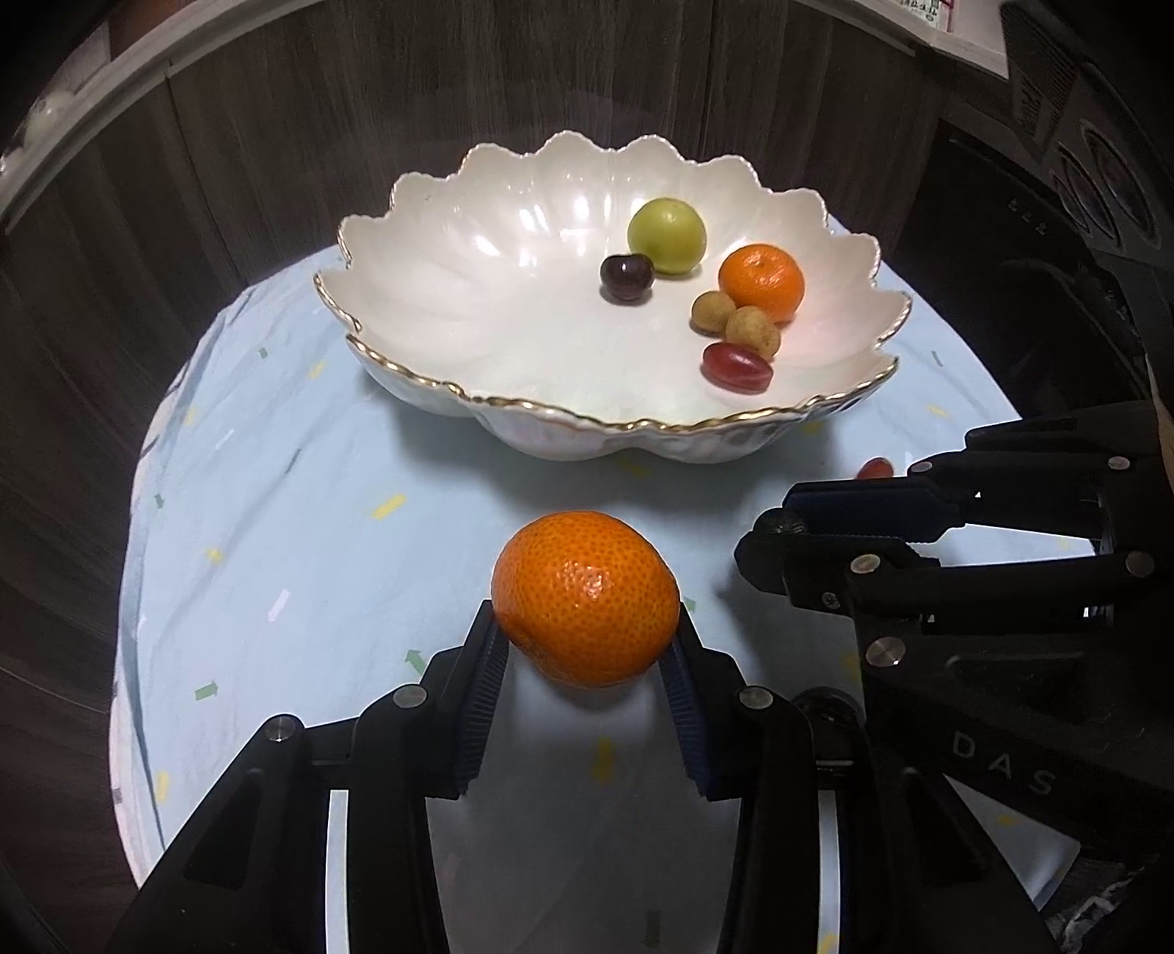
**0.06 metres wide hole, the small mandarin at column 585, row 594 pass or not
A: No
B: Yes**
B

**Measure the small mandarin at column 585, row 594 to the dark cherry at column 625, row 276, straight line.
A: 0.189 metres
B: 0.744 metres
C: 0.298 metres
D: 0.471 metres**
A

**Which of these is closer to the viewer: the cloth or the green fruit?
A: the green fruit
B: the cloth**
B

